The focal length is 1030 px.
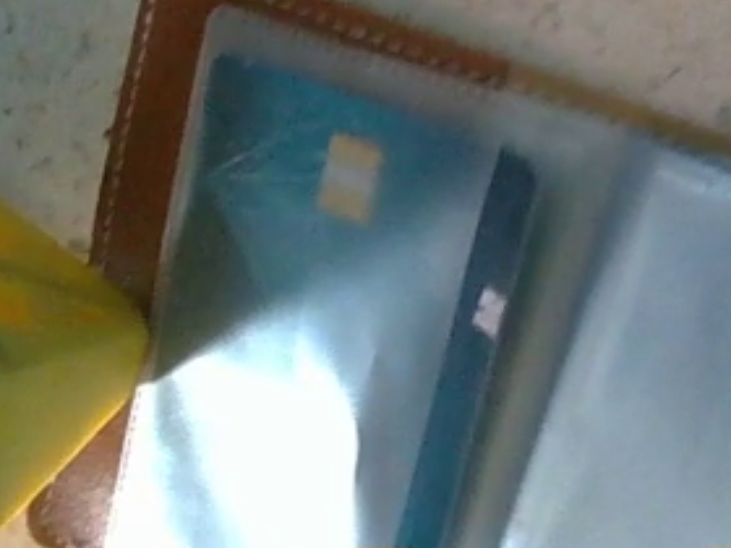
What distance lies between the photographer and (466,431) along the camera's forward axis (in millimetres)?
142

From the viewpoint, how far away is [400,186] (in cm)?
14.1

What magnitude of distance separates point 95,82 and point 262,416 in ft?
0.199

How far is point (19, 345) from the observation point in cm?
13.9

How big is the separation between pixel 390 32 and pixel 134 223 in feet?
0.174

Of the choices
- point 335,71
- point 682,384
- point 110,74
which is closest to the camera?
point 682,384

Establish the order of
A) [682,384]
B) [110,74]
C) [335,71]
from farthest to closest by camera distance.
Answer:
[110,74], [335,71], [682,384]

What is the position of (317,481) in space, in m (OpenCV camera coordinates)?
(-0.007, 0.030, 0.155)

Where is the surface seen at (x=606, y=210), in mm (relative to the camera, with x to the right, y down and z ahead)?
(31, -8, 130)

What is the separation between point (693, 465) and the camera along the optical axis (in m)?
0.127

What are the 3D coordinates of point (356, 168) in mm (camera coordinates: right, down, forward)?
(-1, -15, 144)

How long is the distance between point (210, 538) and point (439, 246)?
6.3 cm

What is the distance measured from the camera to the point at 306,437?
154 mm

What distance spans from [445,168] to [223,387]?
1.96 inches

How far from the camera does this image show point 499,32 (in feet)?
0.458

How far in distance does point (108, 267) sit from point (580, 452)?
0.083 meters

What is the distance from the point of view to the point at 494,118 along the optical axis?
0.451ft

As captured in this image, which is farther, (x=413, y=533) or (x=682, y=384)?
(x=413, y=533)

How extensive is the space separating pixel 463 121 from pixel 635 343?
0.038 m

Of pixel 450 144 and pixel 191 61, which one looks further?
pixel 191 61

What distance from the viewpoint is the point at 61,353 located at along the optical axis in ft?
0.474

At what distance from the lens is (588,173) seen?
131mm

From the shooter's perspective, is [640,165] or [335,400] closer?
[640,165]
